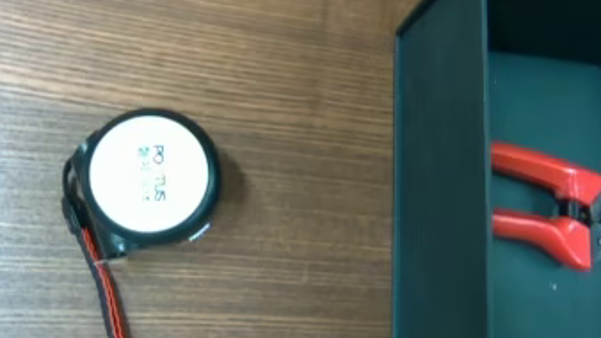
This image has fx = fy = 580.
**i need the depth for pixel column 367, row 280
Roughly is fine.**
around 0.27 m

**What's the z-distance of pixel column 534, row 321 from the camera? Roughly is fine.**
around 0.28 m

**From where this photo was taken, how far away is pixel column 214, row 166? Roughly is fine.**
around 0.22 m

**is the camera less than 0.6 m away from pixel column 528, row 205**
yes

**If I drew a straight line from pixel column 367, row 280 to pixel column 214, row 166, how long would it be? Roughly is fine.**
around 0.09 m

**What's the range from the camera to pixel column 191, row 228? Roughly is fine.**
around 0.22 m

**From where this photo was taken, how far away is pixel column 315, row 292? Roughly is fine.**
around 0.26 m

**Now find how far pixel column 360, row 166 is from pixel column 191, row 228. Roughly is fine.**
around 0.09 m

